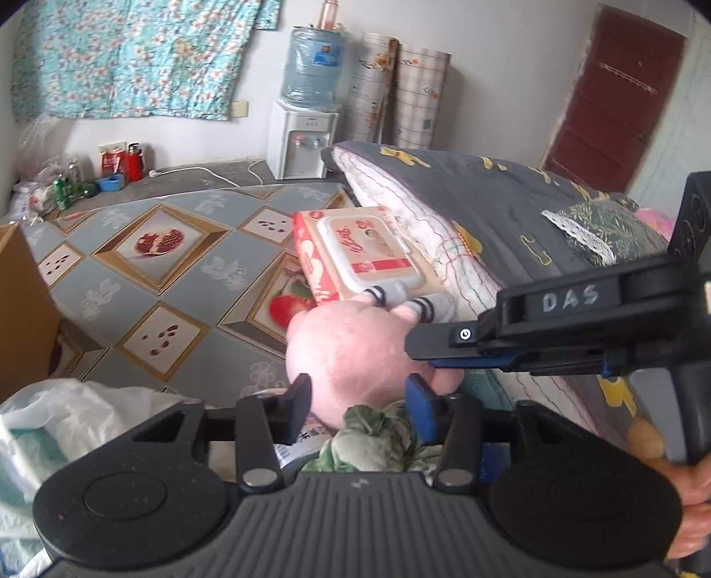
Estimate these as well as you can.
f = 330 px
Q1. Given the white flip lid seen at (365, 253) and the grey patterned quilt seen at (489, 208), return the one farther from the camera.
A1. the grey patterned quilt

Q2. The surface at (530, 345) or the surface at (443, 196): which one is farther away from the camera?
A2. the surface at (443, 196)

Q3. Check if the surface at (605, 175) is closer to camera than the surface at (357, 23). Return a boolean.
A3. false

Q4. How far is the surface at (547, 108) from where the picture was taken?
A4. 193.0 cm

Q5. Check whether the distance from the camera to the surface at (557, 436) is below 3 cm. Return a boolean.
A5. false

Q6. Camera distance of the surface at (289, 308)?
A6. 31.6 cm

Q7. How far do you reckon the grey patterned quilt seen at (489, 208) is from the white flip lid seen at (365, 253)?
A7. 27.5 cm

